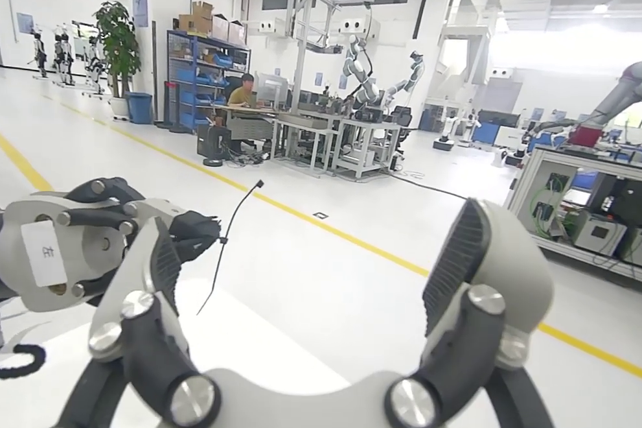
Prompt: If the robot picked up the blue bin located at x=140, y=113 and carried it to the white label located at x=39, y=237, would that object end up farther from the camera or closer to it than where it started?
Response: Closer.

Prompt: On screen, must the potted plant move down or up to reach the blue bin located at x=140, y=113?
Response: Down.

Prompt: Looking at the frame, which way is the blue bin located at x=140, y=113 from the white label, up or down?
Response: Up.

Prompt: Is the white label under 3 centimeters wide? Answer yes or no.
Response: Yes.

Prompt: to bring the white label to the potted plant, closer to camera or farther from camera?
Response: Farther.

